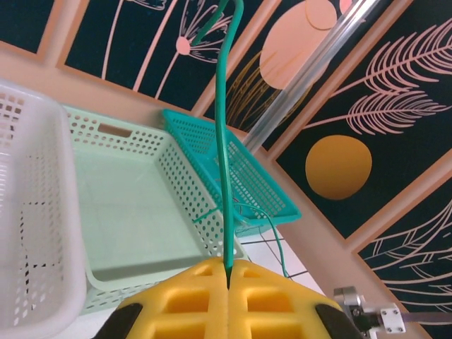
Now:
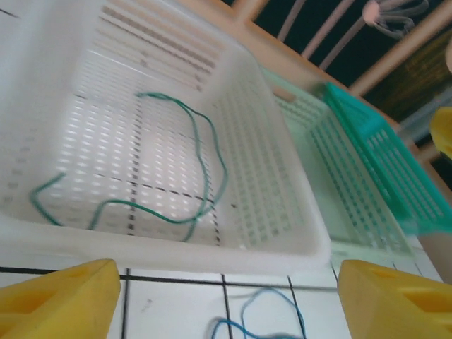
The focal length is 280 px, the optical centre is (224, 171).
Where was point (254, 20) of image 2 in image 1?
[68, 64]
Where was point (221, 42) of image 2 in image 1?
[16, 95]
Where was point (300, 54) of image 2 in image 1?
[131, 88]
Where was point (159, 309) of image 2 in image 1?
out of view
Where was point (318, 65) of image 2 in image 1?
[153, 95]
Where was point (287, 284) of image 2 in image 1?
hidden
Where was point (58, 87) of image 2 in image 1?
out of view
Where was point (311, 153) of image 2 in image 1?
[161, 179]
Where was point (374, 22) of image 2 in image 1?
[189, 54]
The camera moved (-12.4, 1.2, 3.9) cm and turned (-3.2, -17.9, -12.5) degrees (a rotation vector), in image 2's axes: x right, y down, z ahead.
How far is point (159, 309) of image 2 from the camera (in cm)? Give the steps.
Same point in image 1: out of view, so can't triangulate
Estimated depth: about 23.4 cm
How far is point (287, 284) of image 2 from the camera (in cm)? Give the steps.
Same point in image 1: hidden, so can't triangulate
Estimated depth: about 33.6 cm
